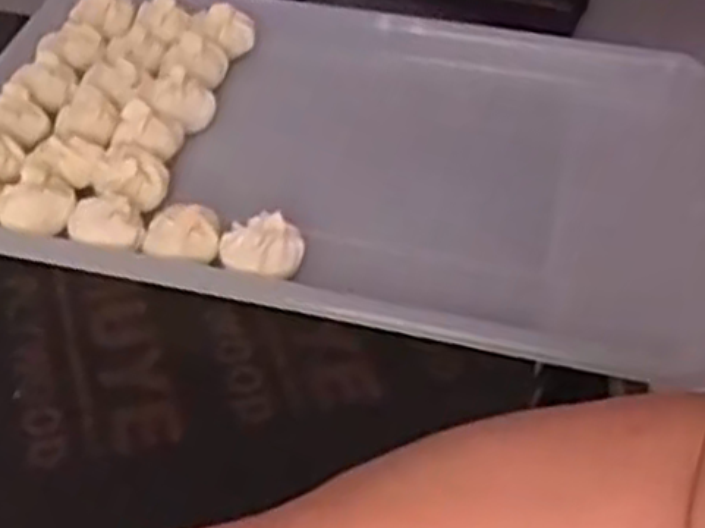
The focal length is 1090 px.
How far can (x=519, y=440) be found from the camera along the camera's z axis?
352 millimetres

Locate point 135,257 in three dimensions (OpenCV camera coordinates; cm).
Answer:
(-9.3, -0.3, 46.1)

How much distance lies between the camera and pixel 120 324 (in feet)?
1.50

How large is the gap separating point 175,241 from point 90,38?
169 millimetres

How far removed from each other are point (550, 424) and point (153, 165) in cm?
23.3

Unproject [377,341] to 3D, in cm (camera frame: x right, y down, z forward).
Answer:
(1.0, 3.1, 44.4)

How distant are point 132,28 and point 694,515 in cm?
39.2

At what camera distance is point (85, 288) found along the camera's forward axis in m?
0.46

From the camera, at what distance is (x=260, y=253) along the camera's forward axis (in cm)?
46.0

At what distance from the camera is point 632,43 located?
58.3cm

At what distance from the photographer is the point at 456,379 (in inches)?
17.26

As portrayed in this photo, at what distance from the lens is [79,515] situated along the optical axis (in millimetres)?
385

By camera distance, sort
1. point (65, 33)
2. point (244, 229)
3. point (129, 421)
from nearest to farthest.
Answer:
point (129, 421) → point (244, 229) → point (65, 33)

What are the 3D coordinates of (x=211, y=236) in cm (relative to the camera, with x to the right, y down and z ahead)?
(-6.1, -1.2, 47.1)

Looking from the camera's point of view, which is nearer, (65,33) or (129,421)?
(129,421)

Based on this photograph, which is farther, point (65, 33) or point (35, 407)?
point (65, 33)

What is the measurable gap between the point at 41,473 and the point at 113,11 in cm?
29.3

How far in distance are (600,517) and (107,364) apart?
0.21m

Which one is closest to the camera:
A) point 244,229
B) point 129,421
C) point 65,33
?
point 129,421

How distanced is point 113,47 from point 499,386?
0.29m

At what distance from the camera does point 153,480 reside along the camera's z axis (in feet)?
1.31

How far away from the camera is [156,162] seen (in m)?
0.50

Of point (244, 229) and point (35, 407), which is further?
point (244, 229)
